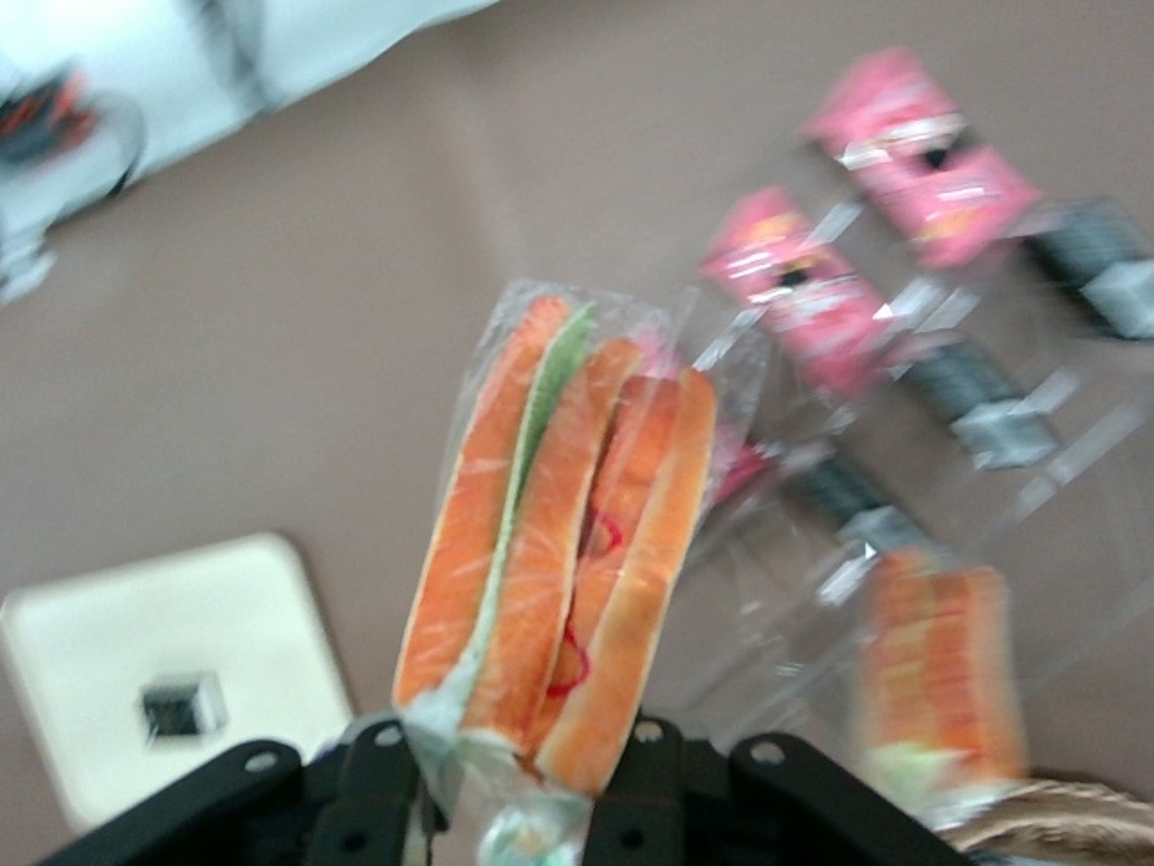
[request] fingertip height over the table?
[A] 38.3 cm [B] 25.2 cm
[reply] [A] 38.3 cm
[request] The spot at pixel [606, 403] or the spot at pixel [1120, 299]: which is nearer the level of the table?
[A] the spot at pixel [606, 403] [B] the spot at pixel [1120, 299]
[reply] [B] the spot at pixel [1120, 299]
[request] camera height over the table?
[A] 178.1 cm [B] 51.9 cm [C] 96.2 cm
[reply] [B] 51.9 cm
